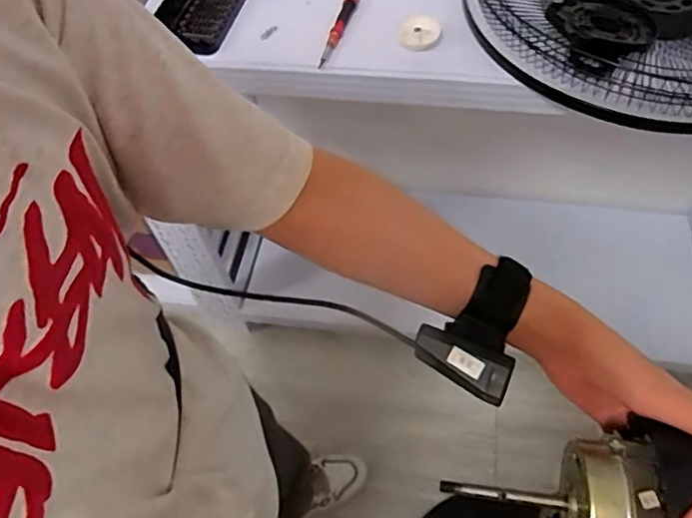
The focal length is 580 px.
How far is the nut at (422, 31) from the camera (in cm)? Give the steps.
Opposite edges: (397, 33), (441, 33)
Actual size ≈ 5.8 cm
Size in the image = 441 − 397 = 44 px
Distance from the camera = focal length × actual size / size in the image = 580 × 5.8 / 44 = 76.5 cm
